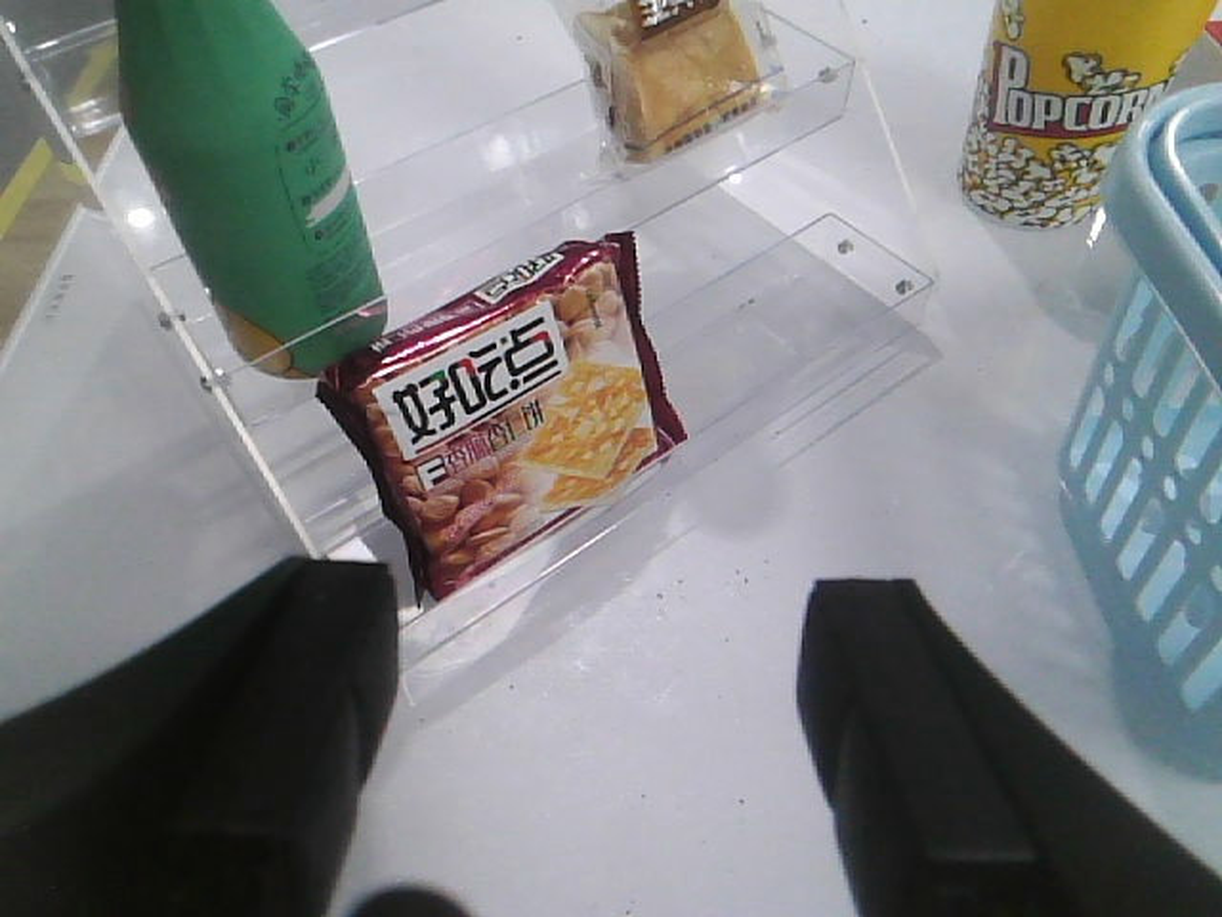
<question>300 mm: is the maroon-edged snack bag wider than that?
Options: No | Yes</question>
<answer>No</answer>
